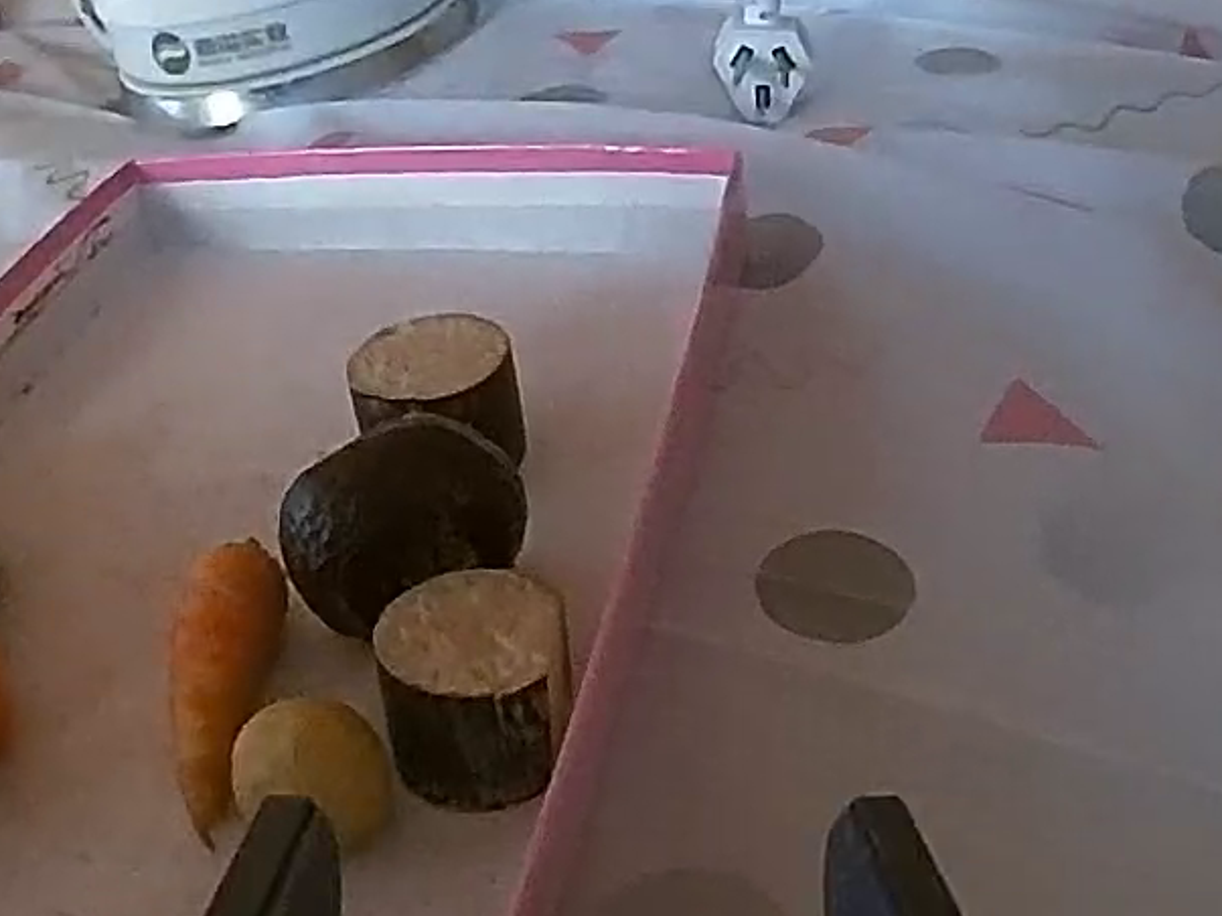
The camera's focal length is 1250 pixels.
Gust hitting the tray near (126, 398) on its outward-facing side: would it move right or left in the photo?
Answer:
right
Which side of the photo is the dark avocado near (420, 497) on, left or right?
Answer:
left
